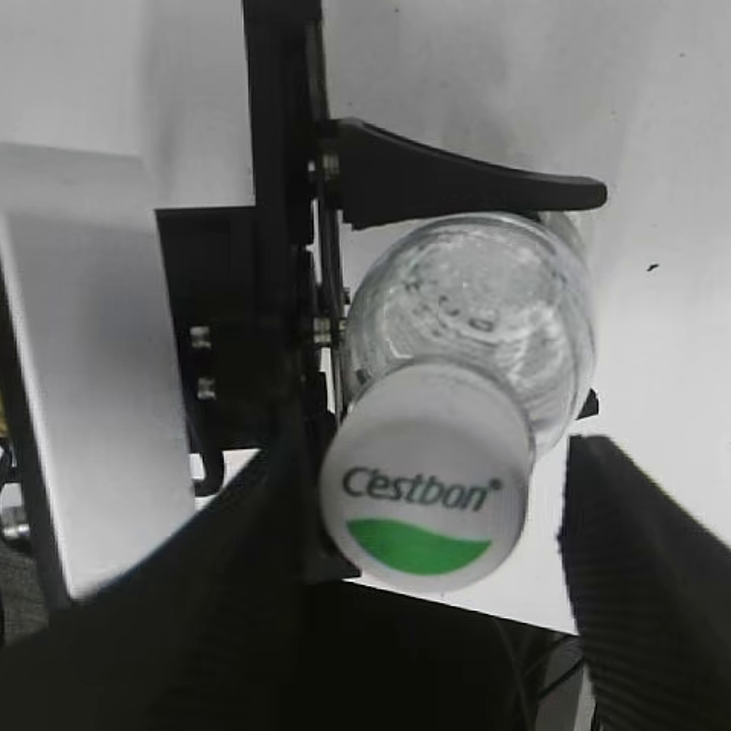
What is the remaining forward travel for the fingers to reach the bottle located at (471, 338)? The bottle: 4.6 cm.
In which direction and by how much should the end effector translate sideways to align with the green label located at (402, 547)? Around 0.5 cm to the left.
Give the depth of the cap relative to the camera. Somewhere near 10.8 cm.
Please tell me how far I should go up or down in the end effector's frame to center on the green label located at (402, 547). Go 0.2 cm down.
